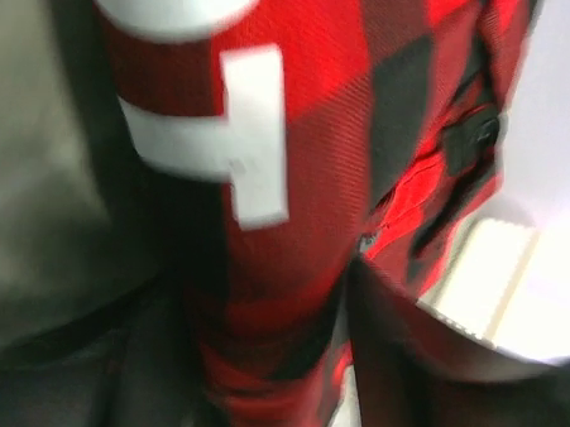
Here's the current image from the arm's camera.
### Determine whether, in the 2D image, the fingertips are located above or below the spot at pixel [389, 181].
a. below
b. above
a.

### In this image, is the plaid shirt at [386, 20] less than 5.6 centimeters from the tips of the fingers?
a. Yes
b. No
b.

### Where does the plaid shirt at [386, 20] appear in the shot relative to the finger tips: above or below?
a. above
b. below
a.

